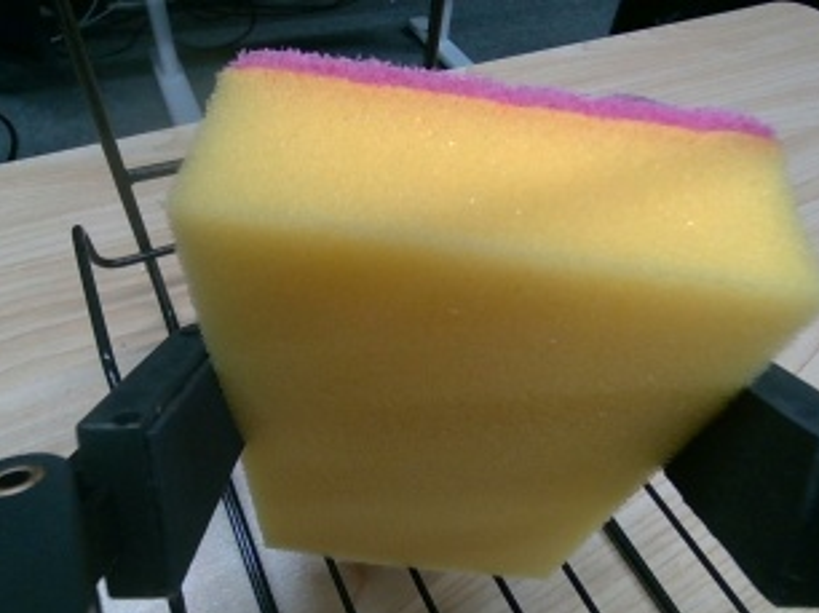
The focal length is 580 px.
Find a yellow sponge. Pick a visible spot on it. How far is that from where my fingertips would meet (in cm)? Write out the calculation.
Where the fingertips would meet: at (437, 360), depth ≈ 11.4 cm
Yellow sponge: at (477, 333), depth ≈ 5.9 cm
Ahead = object depth - fingertip depth = 5.9 - 11.4 = -5.5 cm
Right of the fingertips ≈ -0.1 cm
Down from the fingertips ≈ -0.6 cm
Total distance = √(ahead² + right² + down²) = √((-5.5)² + (-0.1)² + (-0.6)²) = 5.5 cm
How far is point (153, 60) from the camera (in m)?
1.349
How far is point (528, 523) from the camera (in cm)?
9.7
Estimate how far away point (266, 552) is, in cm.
17.4
